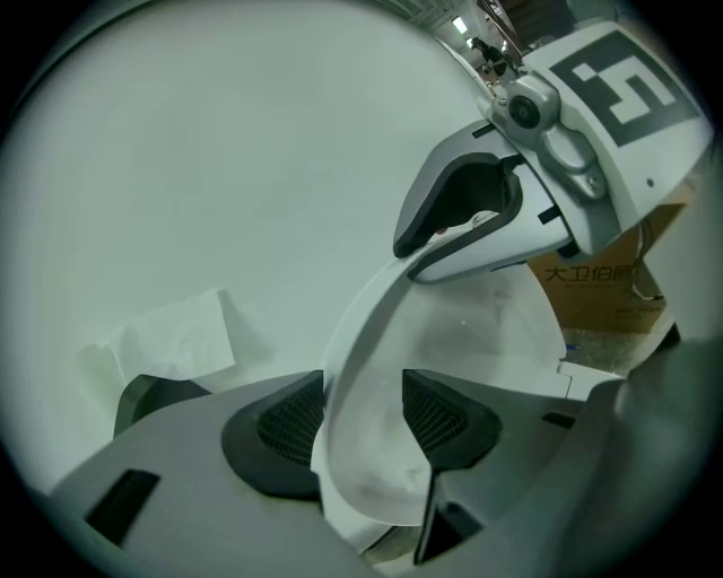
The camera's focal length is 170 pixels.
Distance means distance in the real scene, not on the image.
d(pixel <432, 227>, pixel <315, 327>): 21.5 centimeters
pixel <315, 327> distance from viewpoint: 25.6 centimeters
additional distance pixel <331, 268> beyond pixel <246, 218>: 6.7 centimeters
